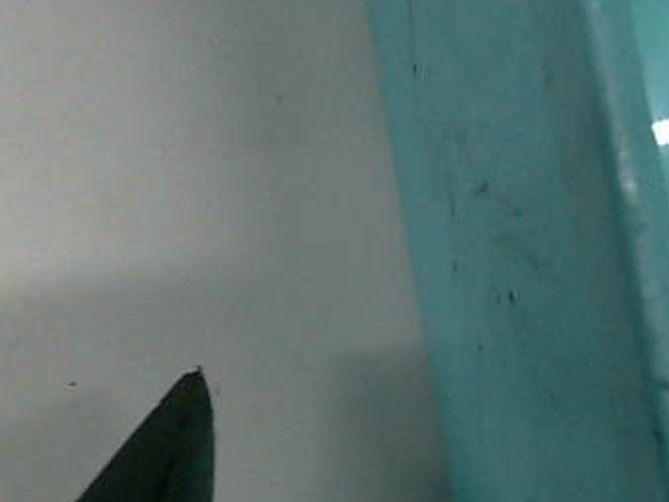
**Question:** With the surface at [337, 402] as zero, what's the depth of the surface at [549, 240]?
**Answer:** approx. -0.070 m

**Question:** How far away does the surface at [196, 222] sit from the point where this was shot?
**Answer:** approx. 0.144 m

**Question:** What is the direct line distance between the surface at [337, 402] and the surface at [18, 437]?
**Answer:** approx. 0.054 m

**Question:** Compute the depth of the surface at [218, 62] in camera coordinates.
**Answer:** approx. 0.149 m

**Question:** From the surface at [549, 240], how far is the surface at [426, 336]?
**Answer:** approx. 0.074 m

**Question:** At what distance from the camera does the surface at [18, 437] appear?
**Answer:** approx. 0.134 m

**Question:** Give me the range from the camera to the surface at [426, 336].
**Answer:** approx. 0.143 m

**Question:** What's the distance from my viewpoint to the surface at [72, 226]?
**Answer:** approx. 0.141 m

